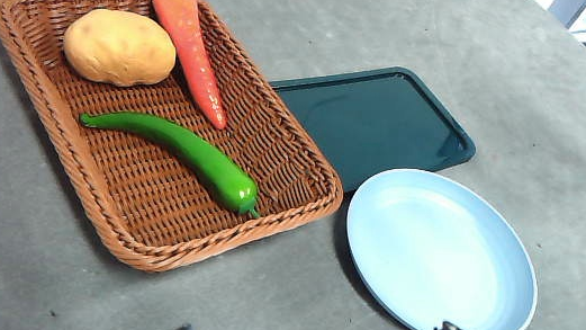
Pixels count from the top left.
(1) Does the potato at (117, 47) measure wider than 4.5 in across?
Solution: No.
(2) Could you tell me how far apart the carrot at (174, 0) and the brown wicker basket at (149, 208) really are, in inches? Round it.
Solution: It's about 8 in.
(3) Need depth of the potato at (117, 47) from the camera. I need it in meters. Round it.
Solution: Approximately 0.43 m.
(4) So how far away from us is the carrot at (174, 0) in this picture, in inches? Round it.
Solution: About 19 in.
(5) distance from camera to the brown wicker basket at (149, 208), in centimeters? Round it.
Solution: Its depth is about 41 cm.
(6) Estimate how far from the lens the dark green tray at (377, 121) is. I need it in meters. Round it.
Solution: 0.59 m.
